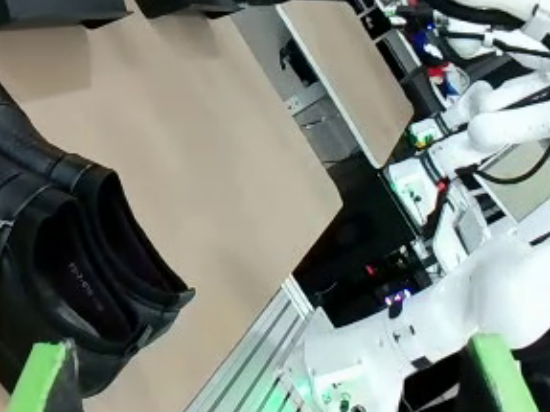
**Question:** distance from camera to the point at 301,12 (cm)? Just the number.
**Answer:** 223.4

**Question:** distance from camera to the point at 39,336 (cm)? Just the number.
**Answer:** 40.4

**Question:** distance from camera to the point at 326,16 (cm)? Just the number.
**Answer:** 245.7

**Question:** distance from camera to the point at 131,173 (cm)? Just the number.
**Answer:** 70.4

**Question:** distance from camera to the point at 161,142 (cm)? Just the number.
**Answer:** 79.1

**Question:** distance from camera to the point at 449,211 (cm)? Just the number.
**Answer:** 238.3

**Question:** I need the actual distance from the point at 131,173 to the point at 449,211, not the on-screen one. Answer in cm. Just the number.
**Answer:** 184.3

